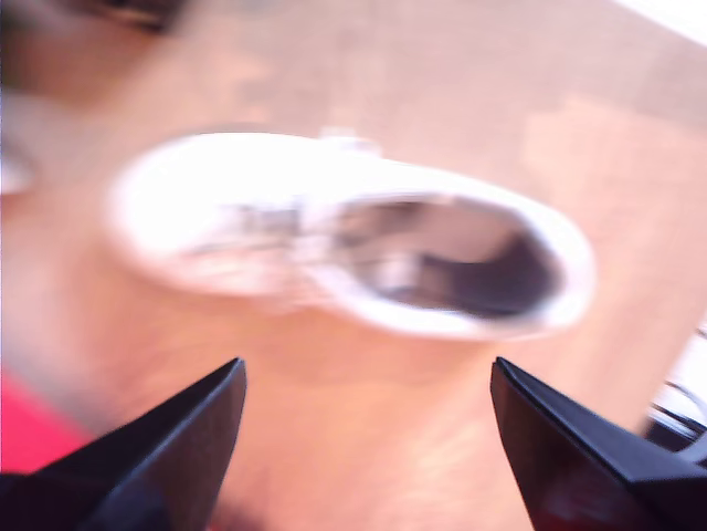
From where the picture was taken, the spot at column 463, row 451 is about 0.32 m away.
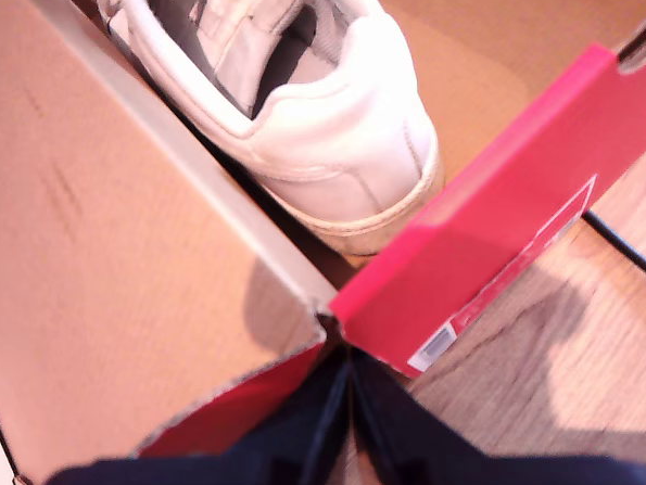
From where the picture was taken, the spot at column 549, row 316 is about 0.20 m away.
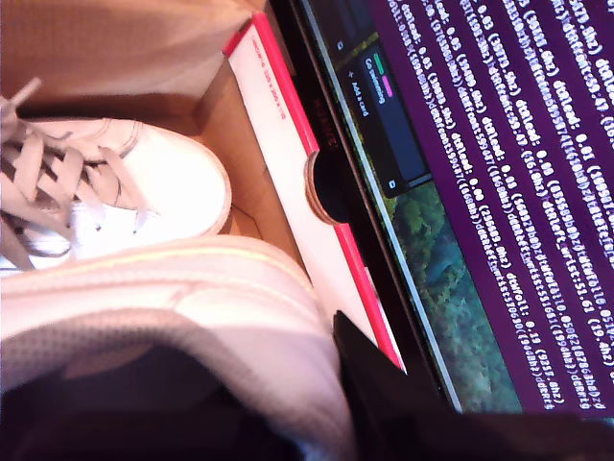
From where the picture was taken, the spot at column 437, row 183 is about 0.21 m away.
